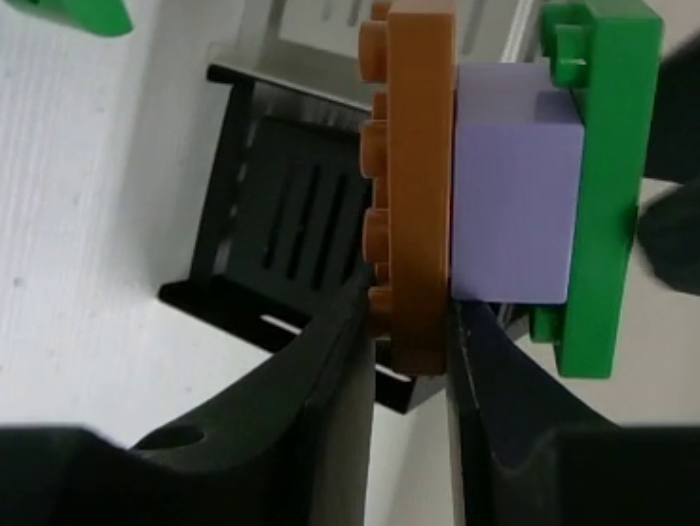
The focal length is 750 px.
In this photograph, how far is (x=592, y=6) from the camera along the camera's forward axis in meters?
0.103

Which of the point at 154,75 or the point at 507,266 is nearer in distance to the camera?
the point at 507,266

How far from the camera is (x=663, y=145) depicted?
7.64 inches

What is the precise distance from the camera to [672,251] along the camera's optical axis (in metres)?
0.111

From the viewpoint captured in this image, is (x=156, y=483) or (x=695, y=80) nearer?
(x=156, y=483)

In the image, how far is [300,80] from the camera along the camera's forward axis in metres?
0.311

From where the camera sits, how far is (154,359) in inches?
14.30

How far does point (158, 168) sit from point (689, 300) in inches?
18.65

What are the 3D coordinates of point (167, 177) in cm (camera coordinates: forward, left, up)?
(32.8, 7.7, 3.7)

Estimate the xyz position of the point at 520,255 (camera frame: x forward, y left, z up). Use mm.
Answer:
(118, -27, 1)

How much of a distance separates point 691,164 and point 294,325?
0.187 m

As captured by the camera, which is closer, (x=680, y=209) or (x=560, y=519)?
(x=560, y=519)

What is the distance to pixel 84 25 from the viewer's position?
0.228m

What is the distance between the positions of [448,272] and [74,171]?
0.204 metres

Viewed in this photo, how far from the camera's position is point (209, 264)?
0.352m

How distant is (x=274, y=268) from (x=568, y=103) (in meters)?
0.228

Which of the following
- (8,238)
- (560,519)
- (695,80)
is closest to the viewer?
(560,519)

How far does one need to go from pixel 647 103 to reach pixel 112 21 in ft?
0.601

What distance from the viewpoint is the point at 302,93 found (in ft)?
0.997

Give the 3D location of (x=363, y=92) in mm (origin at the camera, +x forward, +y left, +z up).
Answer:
(291, -5, 67)

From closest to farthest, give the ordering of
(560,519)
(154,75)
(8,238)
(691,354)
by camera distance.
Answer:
(560,519)
(8,238)
(154,75)
(691,354)

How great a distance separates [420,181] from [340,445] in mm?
53

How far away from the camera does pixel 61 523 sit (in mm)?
35
